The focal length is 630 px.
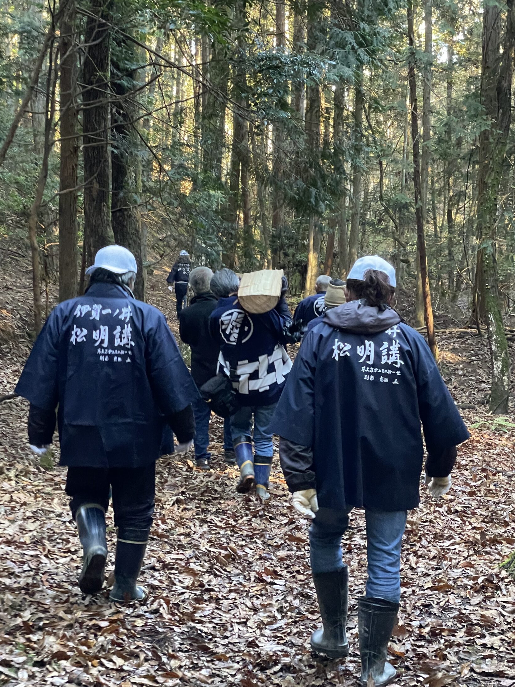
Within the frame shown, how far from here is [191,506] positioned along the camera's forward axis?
22.0 feet

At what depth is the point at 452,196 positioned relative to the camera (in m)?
19.1

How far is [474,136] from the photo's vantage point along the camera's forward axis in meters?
14.5

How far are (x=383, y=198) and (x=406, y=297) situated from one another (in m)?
6.91

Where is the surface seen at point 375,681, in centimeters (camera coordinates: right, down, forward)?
(62, 179, 329)

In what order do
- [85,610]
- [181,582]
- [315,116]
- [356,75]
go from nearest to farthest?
1. [85,610]
2. [181,582]
3. [356,75]
4. [315,116]

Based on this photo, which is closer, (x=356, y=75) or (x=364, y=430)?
(x=364, y=430)

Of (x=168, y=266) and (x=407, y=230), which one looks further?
(x=168, y=266)

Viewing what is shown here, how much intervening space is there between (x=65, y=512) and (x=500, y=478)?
5.33 metres

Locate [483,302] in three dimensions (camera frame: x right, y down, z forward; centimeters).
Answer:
(628, -113, 1771)

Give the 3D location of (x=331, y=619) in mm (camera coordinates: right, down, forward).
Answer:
(413, 1540, 3494)

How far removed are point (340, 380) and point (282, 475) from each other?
5164mm

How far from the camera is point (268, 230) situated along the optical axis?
2138 cm

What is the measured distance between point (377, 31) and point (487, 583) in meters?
8.98

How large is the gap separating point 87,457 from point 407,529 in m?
3.65

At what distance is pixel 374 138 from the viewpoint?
12.8 metres

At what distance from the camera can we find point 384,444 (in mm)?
3229

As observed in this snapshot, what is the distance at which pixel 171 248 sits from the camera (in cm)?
1594

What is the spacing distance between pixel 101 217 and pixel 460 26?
582 inches

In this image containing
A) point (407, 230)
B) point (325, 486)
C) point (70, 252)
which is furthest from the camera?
point (407, 230)

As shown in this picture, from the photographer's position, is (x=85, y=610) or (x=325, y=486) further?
(x=85, y=610)

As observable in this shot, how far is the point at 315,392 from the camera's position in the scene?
130 inches

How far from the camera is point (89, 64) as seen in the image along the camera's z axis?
28.7 ft
